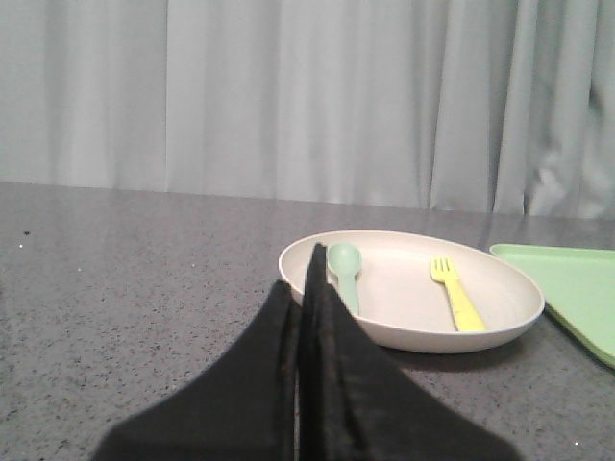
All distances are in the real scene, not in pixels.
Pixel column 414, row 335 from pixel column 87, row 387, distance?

~21cm

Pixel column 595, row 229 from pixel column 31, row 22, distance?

~92cm

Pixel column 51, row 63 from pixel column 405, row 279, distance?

~62cm

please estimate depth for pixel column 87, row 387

~28cm

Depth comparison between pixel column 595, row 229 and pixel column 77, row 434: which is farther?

pixel column 595, row 229

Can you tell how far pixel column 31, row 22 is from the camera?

~71cm

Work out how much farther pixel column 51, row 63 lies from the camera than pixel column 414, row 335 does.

~41cm

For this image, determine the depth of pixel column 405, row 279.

~47cm

